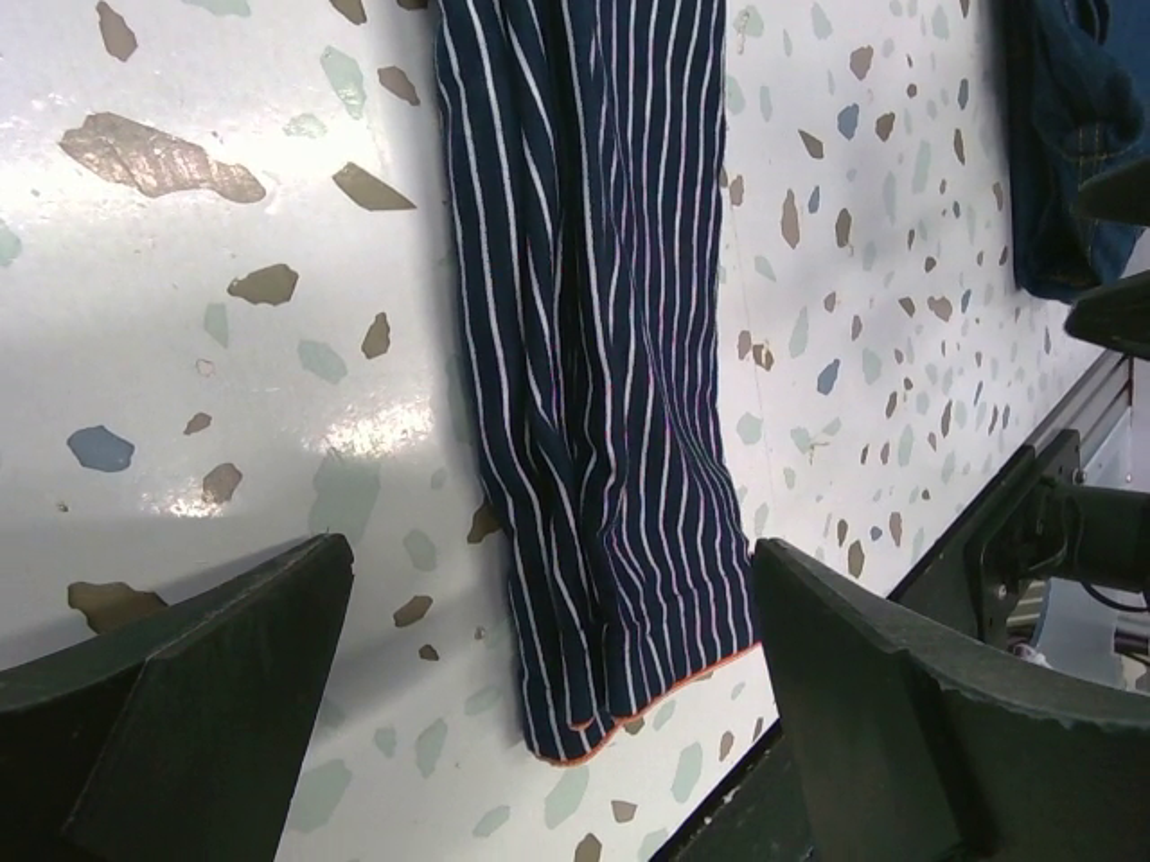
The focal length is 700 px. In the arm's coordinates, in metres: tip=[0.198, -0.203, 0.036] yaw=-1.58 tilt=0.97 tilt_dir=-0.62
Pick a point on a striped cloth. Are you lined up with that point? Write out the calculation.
Striped cloth: at (584, 133)
Where the gripper would land, going straight down: (463, 524)
Gap right in the image ≈ 0.012 m
Gap up in the image ≈ 0.089 m
Image right, in the arm's axes = (cos(yaw), sin(yaw)) = (cos(-1.58), sin(-1.58)) = (-0.009, -1.000)
Image up, in the arm's axes = (-sin(yaw), cos(yaw)) = (1.000, -0.009)
Move = gap right × image right + gap up × image up = 0.012 × (-0.009, -1.000) + 0.089 × (1.000, -0.009) = (0.089, -0.013) m
Target = tip + move = (0.198, -0.203) + (0.089, -0.013) = (0.287, -0.216) m
Length of the move = √(0.089² + (-0.013)²) = 0.090 m
Lined up (within 0.02 m)? 0.090 ≥ 0.02, so no
